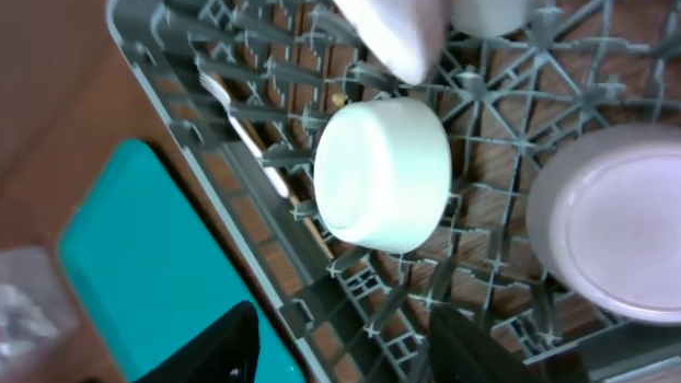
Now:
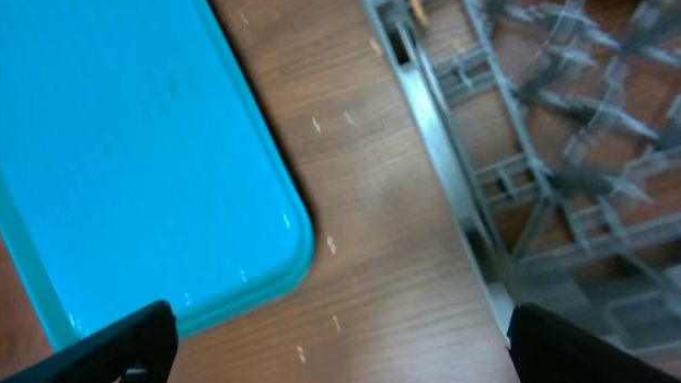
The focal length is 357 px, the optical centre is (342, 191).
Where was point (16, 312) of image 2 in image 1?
out of view
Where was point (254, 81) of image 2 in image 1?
[253, 282]
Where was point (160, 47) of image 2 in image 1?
[197, 264]
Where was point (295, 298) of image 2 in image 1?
out of view
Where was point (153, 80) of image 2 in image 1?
[197, 284]
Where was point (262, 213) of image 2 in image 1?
[274, 364]
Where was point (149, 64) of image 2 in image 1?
[193, 274]
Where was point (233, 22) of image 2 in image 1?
[234, 247]
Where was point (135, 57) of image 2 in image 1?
[184, 270]
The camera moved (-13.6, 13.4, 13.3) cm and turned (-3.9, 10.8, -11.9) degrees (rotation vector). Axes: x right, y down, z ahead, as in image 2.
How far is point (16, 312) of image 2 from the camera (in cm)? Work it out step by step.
Same point in image 1: out of view, so can't triangulate
Depth by eye ≈ 37.4 cm
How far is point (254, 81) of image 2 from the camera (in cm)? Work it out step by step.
Same point in image 1: (253, 282)
Lens distortion: small
With the camera's turn undone = (253, 282) rotated by (3.9, -10.8, 11.9) degrees = (163, 234)
Parallax in y = 234 − 81 = 153 px
Pixels from centre = 234 − 191 = 43 px
Depth = (focal length × move down − pixels from centre × move ahead) / parallax = (357 × 13.4 − 43 × 13.3) / 153 = (4783.8 − 571.9) / 153 = 4211.9 / 153 = 27.5 cm
